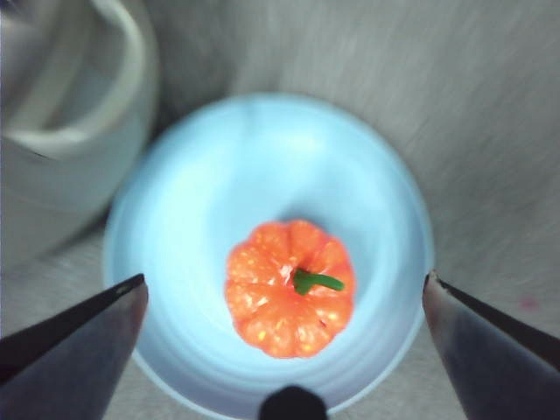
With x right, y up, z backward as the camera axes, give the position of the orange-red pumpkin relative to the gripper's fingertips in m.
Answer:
[0.001, -0.016, -0.076]
